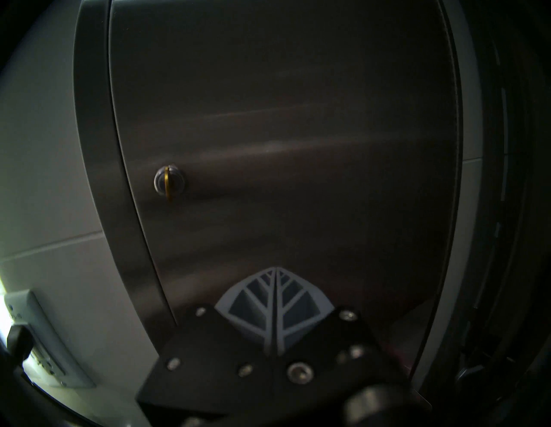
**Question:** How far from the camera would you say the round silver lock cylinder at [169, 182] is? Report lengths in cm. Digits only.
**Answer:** 13.6

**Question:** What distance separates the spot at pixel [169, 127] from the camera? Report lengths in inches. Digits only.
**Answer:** 5.1

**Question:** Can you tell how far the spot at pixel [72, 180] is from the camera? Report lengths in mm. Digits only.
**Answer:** 115

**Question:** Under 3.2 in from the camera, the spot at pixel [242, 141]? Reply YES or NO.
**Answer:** NO.

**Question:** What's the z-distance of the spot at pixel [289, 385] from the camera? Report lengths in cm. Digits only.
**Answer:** 4.9

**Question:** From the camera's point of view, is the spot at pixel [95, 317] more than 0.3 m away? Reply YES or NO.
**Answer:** NO.

